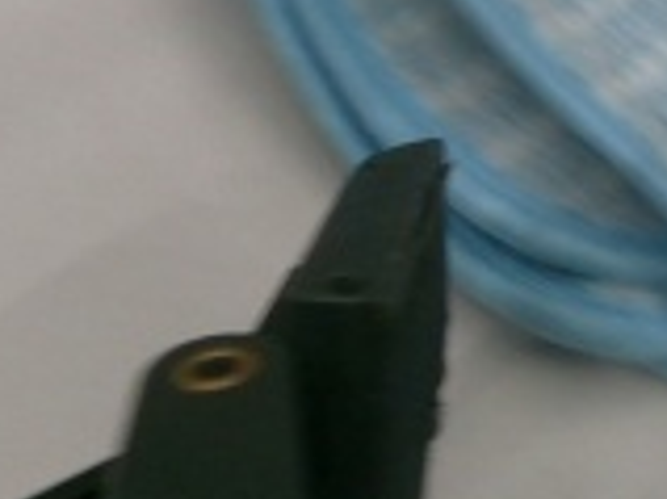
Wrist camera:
Quick one: depth of the surface at column 241, row 417? Tell me briefly. The surface at column 241, row 417 sits about 6.5 cm away.
How long would a straight line from the surface at column 526, row 127 to the surface at column 241, row 417 be? Tell me briefly. ~9.8 cm
Under 10 cm from the camera, the surface at column 337, row 169? Reply YES or NO. NO
